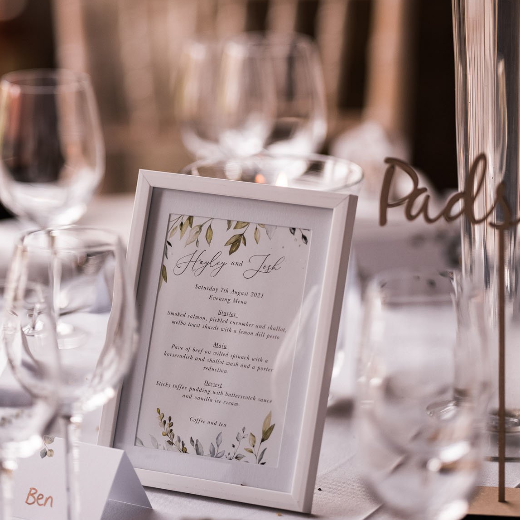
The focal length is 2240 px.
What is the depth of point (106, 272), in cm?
140.0
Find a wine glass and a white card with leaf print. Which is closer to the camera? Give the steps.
Wine glass: at (421, 447), depth ≈ 124.9 cm
White card with leaf print: at (224, 338), depth ≈ 154.1 cm
Compare the depths: 124.9 < 154.1
Answer: wine glass
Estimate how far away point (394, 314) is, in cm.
130.0
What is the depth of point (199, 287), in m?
1.565
